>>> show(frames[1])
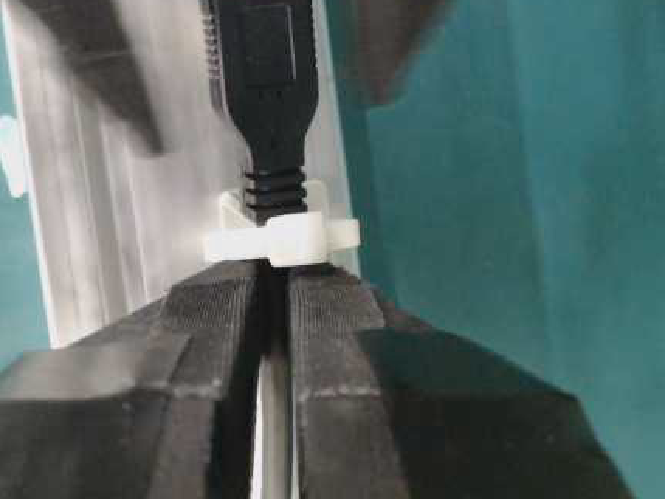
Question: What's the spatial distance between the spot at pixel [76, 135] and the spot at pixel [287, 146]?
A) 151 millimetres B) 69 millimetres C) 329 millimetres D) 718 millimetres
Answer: B

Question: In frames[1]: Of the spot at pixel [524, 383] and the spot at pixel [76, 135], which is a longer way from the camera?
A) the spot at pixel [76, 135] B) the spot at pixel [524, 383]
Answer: A

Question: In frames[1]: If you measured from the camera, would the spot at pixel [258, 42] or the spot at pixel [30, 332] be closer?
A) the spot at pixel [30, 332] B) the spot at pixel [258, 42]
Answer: B

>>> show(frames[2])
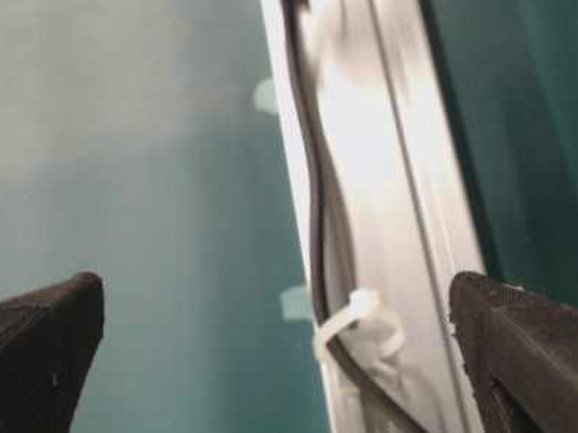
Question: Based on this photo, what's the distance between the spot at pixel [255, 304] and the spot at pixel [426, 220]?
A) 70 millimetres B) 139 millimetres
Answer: A

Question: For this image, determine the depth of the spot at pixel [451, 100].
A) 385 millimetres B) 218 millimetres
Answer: A

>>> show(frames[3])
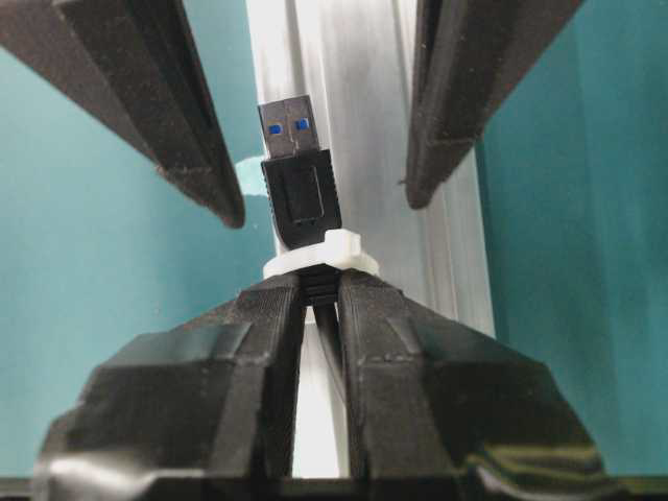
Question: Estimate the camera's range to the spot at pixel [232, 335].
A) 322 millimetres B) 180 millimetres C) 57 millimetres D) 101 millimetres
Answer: D

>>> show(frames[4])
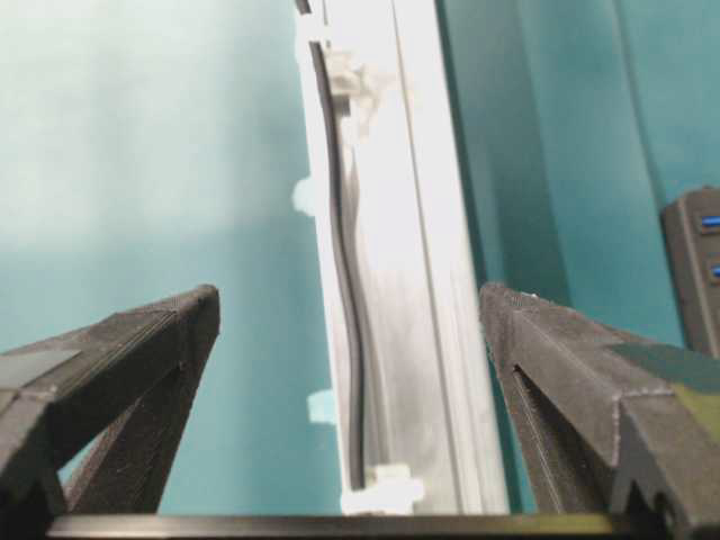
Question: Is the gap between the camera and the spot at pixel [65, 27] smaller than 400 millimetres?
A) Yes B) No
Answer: A

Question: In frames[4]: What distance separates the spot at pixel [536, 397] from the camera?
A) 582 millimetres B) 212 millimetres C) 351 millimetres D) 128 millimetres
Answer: D

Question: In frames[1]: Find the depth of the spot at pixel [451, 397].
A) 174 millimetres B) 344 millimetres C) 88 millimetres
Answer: C

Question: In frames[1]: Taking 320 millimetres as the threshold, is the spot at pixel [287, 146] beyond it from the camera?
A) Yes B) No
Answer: B

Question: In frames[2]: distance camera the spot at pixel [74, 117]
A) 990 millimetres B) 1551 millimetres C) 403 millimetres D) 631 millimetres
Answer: C

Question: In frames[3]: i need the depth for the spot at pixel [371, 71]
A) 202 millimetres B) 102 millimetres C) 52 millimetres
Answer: A

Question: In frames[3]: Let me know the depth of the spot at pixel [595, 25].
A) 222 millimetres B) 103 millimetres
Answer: A

